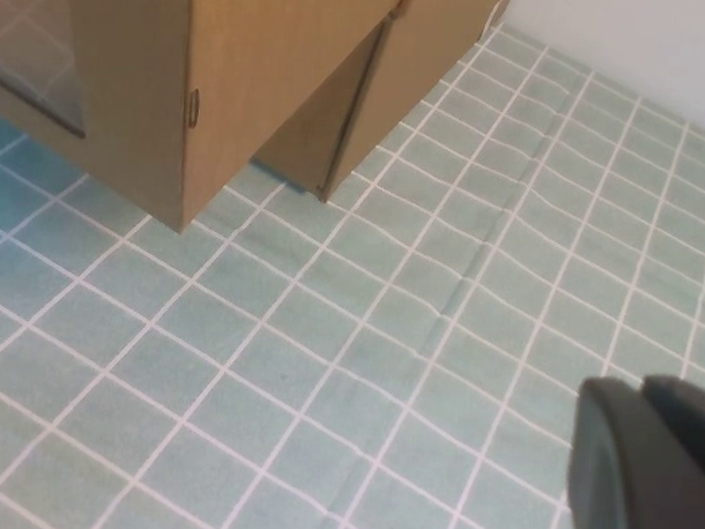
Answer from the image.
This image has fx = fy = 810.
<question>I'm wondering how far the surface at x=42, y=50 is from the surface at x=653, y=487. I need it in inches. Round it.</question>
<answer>11 in</answer>
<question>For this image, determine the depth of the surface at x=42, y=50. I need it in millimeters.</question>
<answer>I'd estimate 291 mm.</answer>
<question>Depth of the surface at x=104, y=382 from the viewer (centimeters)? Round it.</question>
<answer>It's 41 cm away.</answer>
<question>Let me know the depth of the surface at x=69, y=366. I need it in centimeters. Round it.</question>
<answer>41 cm, roughly.</answer>
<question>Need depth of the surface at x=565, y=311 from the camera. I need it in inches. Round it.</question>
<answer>The depth is 22 in.</answer>
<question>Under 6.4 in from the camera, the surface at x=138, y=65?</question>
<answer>No.</answer>
